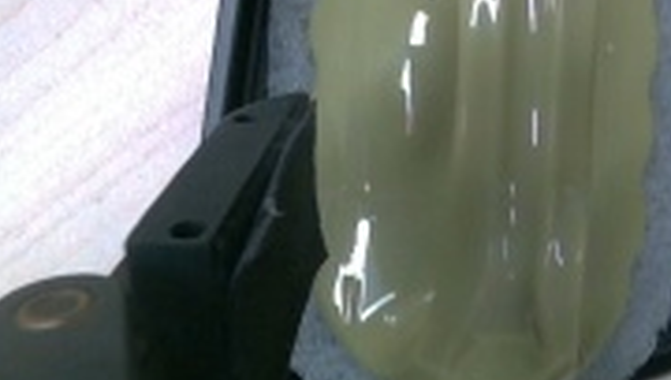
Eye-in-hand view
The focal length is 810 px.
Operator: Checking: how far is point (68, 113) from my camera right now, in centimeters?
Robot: 17.4
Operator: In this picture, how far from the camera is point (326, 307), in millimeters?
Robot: 146
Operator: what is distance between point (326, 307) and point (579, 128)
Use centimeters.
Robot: 5.4
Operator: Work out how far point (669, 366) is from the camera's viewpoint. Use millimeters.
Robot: 176
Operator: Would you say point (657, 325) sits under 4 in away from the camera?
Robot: no
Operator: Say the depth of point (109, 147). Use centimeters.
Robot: 17.5
